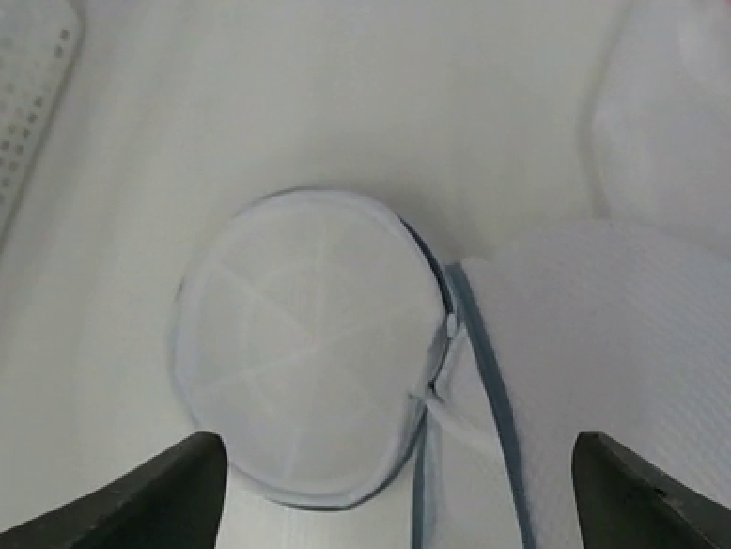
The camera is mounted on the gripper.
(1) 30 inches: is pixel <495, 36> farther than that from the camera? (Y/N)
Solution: N
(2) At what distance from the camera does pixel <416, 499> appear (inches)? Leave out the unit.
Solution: 13.1
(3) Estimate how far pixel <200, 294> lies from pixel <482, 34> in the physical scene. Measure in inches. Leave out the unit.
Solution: 7.9
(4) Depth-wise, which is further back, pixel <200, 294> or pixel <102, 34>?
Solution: pixel <102, 34>
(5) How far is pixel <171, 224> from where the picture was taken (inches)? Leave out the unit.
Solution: 17.2
